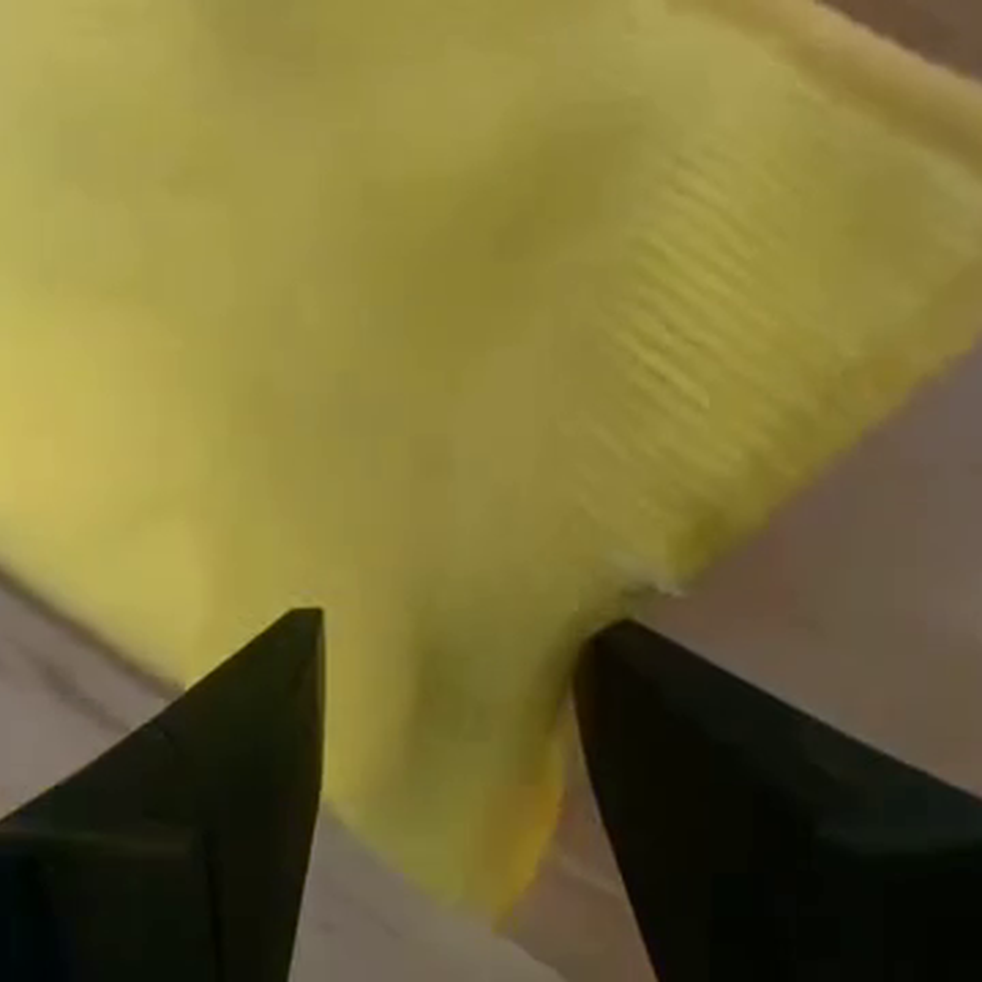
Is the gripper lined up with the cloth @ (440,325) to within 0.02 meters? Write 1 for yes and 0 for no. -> 0
